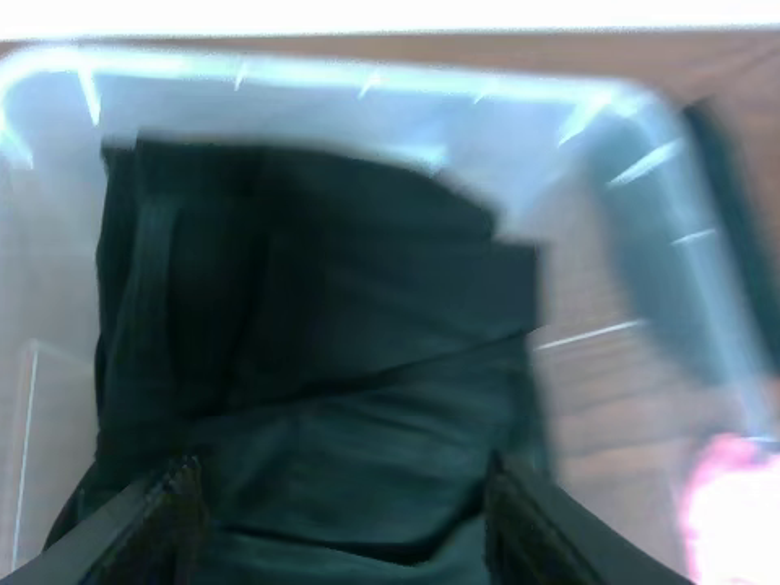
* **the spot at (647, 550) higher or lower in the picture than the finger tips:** Lower.
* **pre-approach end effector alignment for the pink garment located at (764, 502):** 26.0cm to the right; 17.7cm down.
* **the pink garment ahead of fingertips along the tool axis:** 15.4cm.
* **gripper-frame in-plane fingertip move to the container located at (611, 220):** 19.8cm to the right; 4.4cm down.
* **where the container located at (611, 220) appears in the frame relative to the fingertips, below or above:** Above.
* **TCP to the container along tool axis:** 28.2cm.
